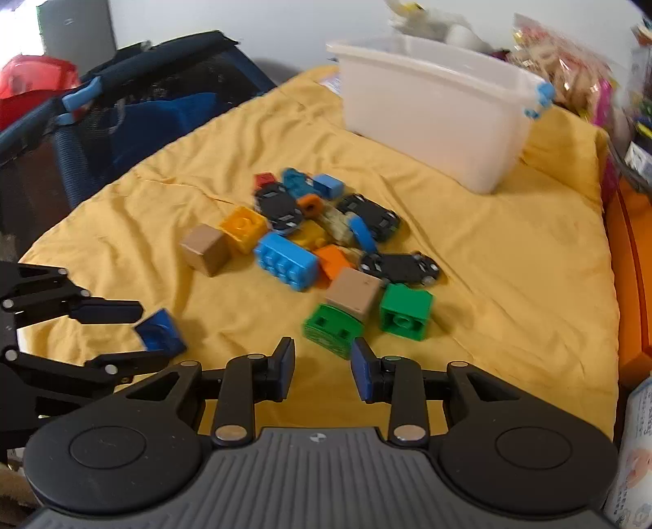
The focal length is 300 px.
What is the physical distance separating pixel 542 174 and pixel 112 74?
74.4 centimetres

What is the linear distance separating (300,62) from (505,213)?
931 millimetres

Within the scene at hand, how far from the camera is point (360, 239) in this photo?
0.780 ft

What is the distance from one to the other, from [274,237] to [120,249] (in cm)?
17.3

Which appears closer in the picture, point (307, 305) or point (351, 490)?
point (351, 490)

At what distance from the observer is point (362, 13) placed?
0.624 m

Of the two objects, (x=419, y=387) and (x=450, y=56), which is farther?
(x=450, y=56)

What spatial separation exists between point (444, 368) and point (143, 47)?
1.348m

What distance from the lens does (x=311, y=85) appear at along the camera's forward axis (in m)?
0.501

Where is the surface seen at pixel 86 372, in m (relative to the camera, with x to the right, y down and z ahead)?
(-0.126, 0.053, 0.119)

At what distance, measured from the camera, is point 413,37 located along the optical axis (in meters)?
0.371

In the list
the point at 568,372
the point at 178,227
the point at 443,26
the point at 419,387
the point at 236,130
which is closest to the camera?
the point at 419,387

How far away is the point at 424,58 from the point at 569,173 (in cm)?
28.7

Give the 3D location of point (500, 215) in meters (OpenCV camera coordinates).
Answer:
(0.197, -0.065, 0.293)

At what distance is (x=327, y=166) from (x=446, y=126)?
150mm

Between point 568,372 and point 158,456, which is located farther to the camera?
point 568,372

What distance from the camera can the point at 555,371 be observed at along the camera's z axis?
17.3 cm

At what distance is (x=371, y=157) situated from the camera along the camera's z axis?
36.1 centimetres

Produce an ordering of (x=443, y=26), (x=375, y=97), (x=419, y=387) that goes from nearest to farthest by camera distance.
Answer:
(x=419, y=387) → (x=375, y=97) → (x=443, y=26)

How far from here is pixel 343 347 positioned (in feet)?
0.636

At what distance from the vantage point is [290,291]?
0.235 meters

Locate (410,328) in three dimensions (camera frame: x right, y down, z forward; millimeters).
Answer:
(61, 38, 203)

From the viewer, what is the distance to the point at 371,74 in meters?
0.314
